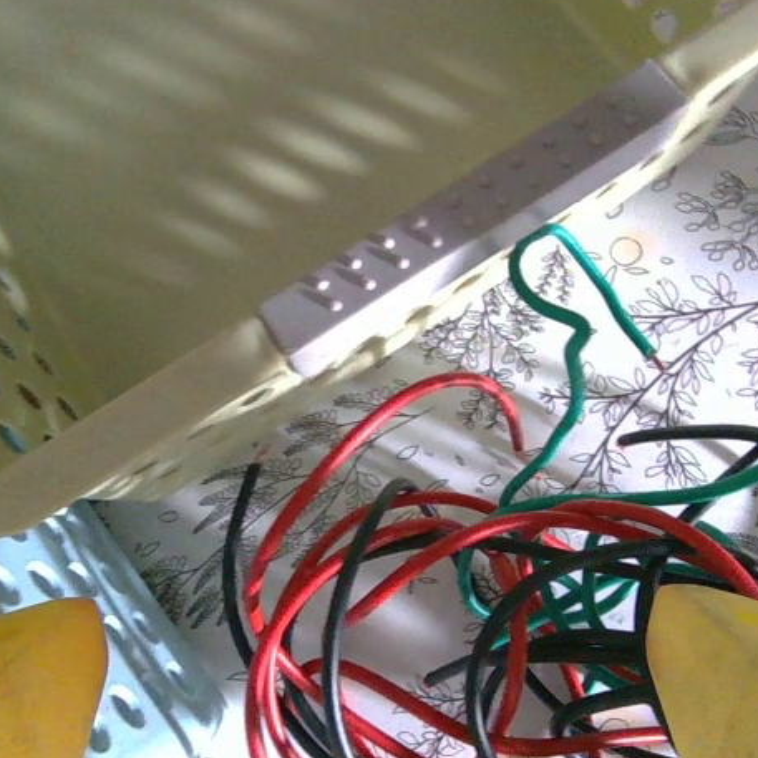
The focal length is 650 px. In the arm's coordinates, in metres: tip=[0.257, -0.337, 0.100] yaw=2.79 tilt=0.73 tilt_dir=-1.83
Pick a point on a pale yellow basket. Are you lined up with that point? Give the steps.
Pale yellow basket: at (158, 189)
Going straight down, the gripper lands at: (398, 599)
Error right in the image: about -0.072 m
Error up in the image: about 0.125 m
Image right, in the arm's axes = (cos(yaw), sin(yaw)) = (cos(2.79), sin(2.79)) = (-0.939, 0.344)
Image up, in the arm's axes = (-sin(yaw), cos(yaw)) = (-0.344, -0.939)
Move = error right * image right + error up * image up = -0.072 * (-0.939, 0.344) + 0.125 * (-0.344, -0.939) = (0.025, -0.142) m
New position = tip + move = (0.257, -0.337) + (0.025, -0.142) = (0.282, -0.479) m
Distance to move = sqrt(0.025^2 + (-0.142)^2) = 0.144 m
Lined up (within 0.02 m)? 0.144 >= 0.02, so no
